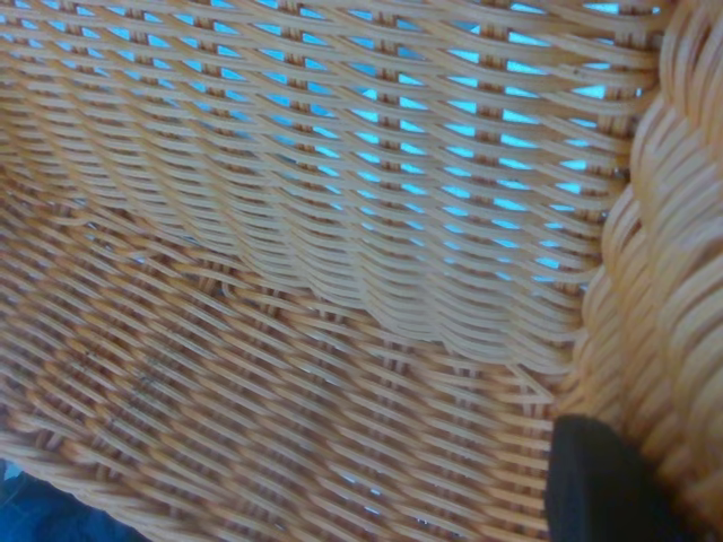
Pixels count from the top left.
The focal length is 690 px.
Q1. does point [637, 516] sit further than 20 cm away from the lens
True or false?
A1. False

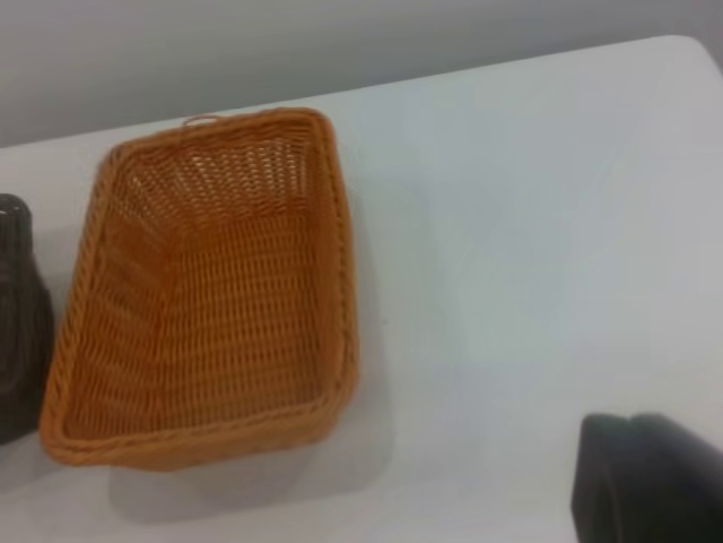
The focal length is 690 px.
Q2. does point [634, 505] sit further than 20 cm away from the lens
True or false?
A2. False

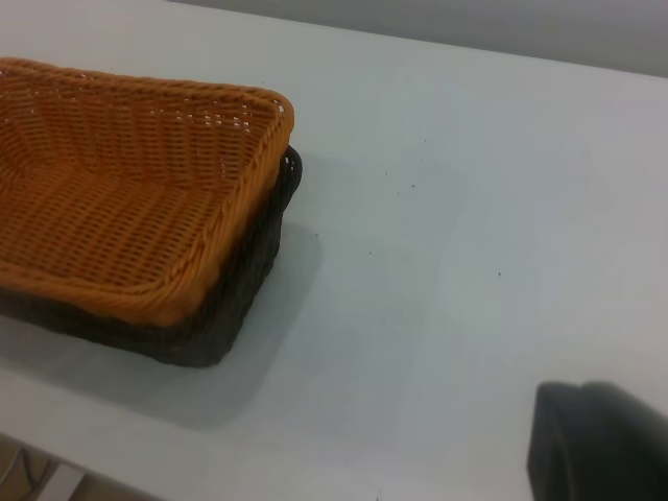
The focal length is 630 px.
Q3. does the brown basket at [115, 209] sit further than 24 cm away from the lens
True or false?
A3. True

